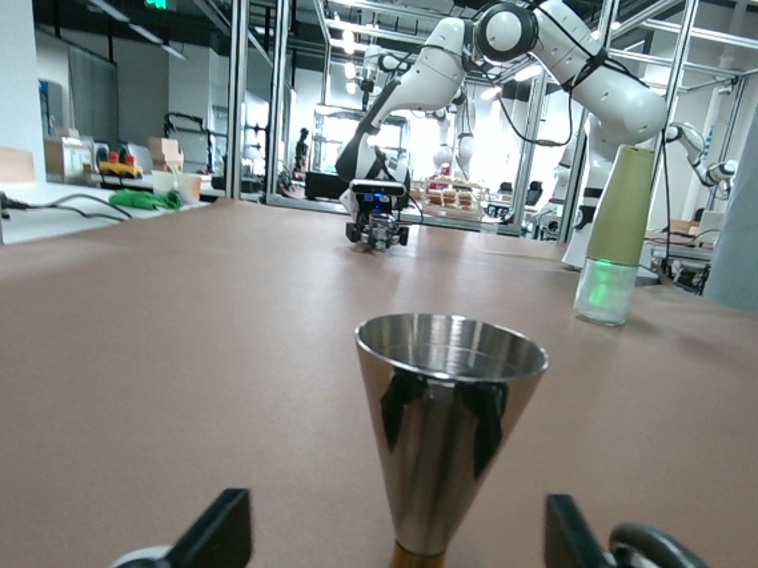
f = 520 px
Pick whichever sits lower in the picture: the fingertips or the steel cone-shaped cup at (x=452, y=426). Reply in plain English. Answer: In the picture, the fingertips appear lower than the steel cone-shaped cup at (x=452, y=426).
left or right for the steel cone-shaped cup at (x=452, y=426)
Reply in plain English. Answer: Compared with the jaws, the steel cone-shaped cup at (x=452, y=426) is off to the right.
